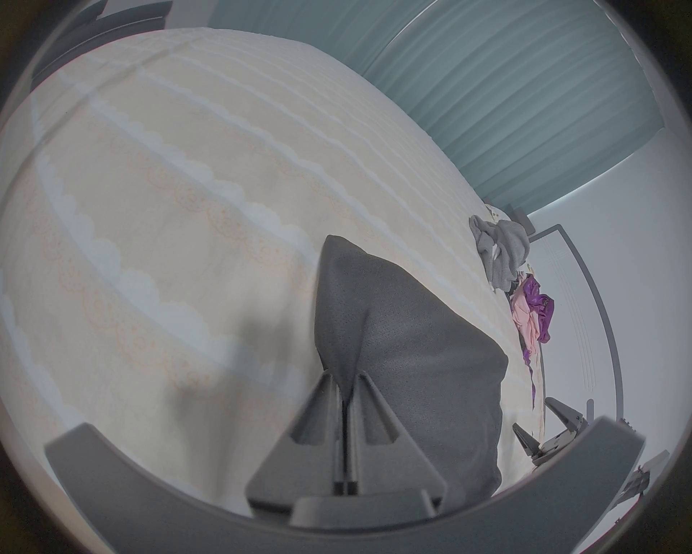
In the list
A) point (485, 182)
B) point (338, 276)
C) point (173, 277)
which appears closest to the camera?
point (173, 277)

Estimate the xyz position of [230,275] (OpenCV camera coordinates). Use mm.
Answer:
(-60, -1, 88)

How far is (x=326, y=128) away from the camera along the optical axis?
0.651ft

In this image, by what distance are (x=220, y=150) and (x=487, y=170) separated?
1.69 m

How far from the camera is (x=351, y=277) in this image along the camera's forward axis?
0.426 feet

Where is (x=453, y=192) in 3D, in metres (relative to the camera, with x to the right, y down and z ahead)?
(0.326, -0.257, 0.485)

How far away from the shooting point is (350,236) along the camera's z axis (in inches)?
5.84

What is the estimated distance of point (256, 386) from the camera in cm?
7.6

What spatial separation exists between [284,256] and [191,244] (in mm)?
52

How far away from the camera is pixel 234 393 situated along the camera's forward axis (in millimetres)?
70

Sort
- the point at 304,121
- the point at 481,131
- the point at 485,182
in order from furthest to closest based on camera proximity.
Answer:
1. the point at 485,182
2. the point at 481,131
3. the point at 304,121

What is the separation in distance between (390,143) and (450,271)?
27.2 cm

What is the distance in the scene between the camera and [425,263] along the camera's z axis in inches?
8.00

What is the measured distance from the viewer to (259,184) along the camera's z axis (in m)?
0.12

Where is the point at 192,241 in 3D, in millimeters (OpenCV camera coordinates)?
(-80, -19, 81)

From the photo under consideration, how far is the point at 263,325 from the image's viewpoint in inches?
3.51

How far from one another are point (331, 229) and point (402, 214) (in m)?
0.12

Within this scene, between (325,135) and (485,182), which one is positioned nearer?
(325,135)

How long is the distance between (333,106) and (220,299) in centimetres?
34.7

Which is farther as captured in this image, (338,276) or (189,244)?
(338,276)

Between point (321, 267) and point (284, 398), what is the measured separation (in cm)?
7.9

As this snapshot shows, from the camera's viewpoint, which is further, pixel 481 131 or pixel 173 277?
pixel 481 131

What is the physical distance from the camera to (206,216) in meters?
0.09
